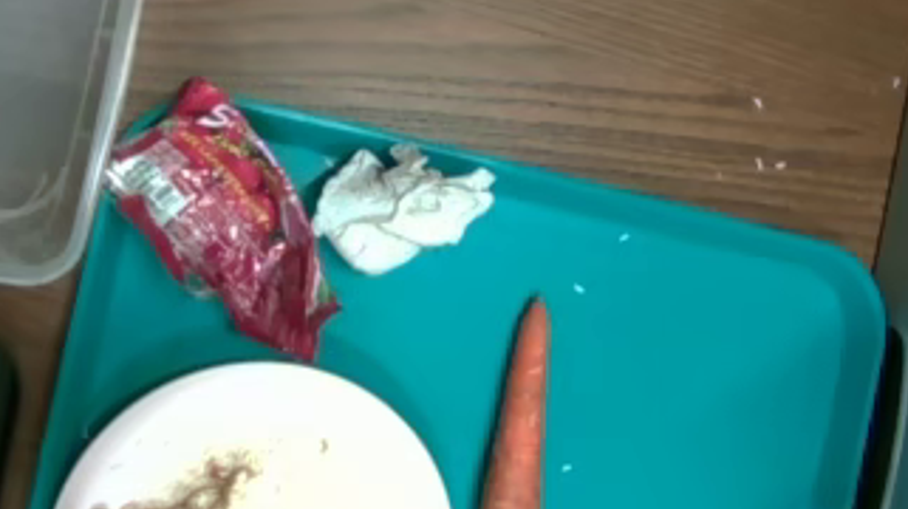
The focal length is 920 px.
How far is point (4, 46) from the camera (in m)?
0.411
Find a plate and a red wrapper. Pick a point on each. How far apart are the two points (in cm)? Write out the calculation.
Plate: pixel (267, 417), depth ≈ 42.7 cm
Red wrapper: pixel (199, 182), depth ≈ 40.6 cm
Offset in the image plane ≈ 11.1 cm
Depth offset = 42.7 − 40.6 = 2.1 cm
Straight-line distance = √(offset in the image plane² + depth offset²) = √(11.1² + 2.1²) = 11.3 cm
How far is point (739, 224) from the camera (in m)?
0.478
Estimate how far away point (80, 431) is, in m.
0.418
